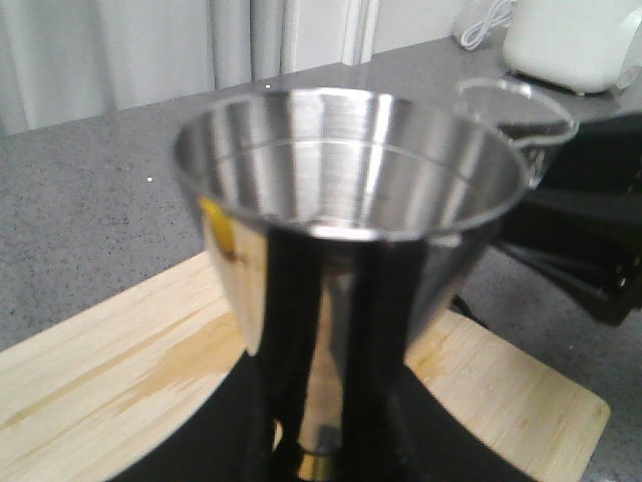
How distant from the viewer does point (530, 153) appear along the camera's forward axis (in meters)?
0.218

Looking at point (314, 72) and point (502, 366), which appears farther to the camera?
point (314, 72)

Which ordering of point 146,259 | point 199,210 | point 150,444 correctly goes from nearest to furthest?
point 199,210, point 150,444, point 146,259

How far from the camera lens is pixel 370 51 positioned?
2.874ft

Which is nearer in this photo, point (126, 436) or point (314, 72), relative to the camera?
point (126, 436)

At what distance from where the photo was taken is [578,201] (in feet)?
0.587

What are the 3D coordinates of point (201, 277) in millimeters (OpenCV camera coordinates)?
(-87, 41, 357)

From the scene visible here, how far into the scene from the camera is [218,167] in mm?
86

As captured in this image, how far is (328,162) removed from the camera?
0.334 ft

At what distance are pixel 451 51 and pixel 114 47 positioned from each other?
64.5cm

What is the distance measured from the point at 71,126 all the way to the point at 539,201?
0.534m

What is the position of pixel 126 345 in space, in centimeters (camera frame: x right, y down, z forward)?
(-11.8, 7.6, 30.2)

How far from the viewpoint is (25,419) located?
0.845 ft

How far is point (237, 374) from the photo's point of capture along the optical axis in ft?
0.275

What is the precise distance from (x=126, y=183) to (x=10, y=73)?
179 millimetres

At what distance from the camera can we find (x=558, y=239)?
0.621 ft

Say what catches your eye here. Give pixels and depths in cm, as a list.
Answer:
- steel jigger [351,201]: 10.5 cm
- wooden board [89,372]: 28.5 cm
- white appliance [578,41]: 78.0 cm

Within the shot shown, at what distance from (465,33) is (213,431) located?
1.061 m
